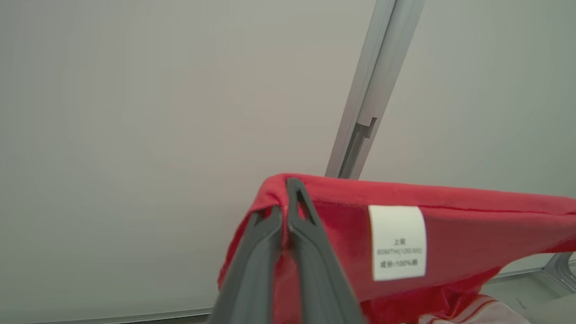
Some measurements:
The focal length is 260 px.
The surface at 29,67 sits 26.5 cm from the camera.
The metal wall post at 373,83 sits 39.5 cm from the camera.
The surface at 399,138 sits 45.8 cm from the camera.
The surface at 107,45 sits 27.8 cm from the camera.
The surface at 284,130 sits 38.6 cm from the camera.
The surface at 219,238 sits 44.4 cm from the camera.
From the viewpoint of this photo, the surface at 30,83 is 27.1 cm away.
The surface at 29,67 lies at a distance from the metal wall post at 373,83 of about 43.3 cm.
